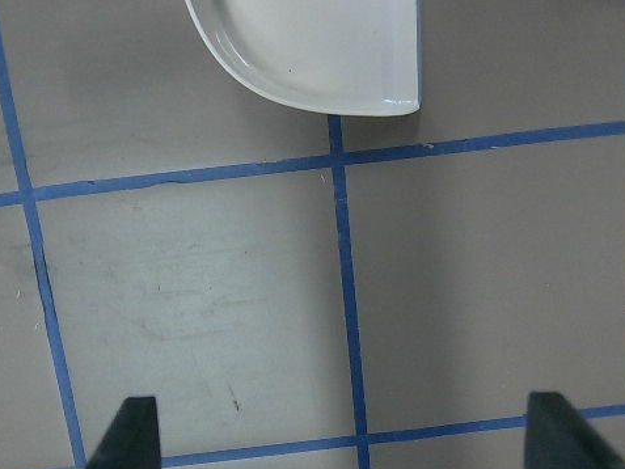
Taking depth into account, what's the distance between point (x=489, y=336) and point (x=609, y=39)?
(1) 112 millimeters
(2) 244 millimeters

(2) 244 millimeters

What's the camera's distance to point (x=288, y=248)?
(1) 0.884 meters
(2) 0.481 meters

(2) 0.481 meters

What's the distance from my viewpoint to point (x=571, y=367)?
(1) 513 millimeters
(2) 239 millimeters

(1) 513 millimeters

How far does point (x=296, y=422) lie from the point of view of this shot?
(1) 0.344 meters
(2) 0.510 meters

(2) 0.510 meters

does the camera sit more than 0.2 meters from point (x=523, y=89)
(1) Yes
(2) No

(1) Yes

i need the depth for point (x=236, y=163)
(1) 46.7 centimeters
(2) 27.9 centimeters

(1) 46.7 centimeters

